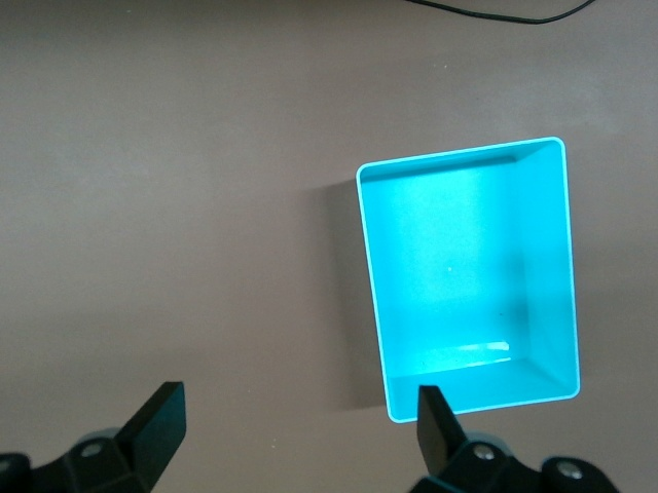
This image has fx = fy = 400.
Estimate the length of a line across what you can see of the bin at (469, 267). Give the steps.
Real size: about 26.1 cm
Opposite edges: (372, 294), (573, 267)
Apparent size = sqrt((573 - 372)^2 + (294 - 267)^2) = 203 px
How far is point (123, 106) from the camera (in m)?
0.549
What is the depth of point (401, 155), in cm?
56.2
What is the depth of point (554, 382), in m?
0.529
